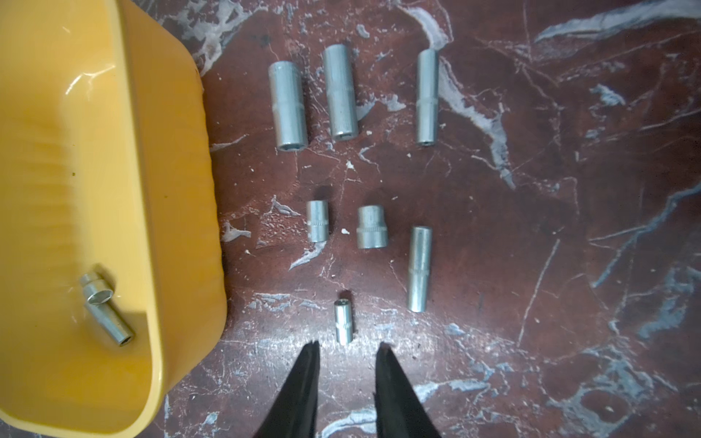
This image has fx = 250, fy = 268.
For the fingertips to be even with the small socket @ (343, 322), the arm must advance 0.05 m.
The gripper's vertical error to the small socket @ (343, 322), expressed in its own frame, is 0.04 m down.
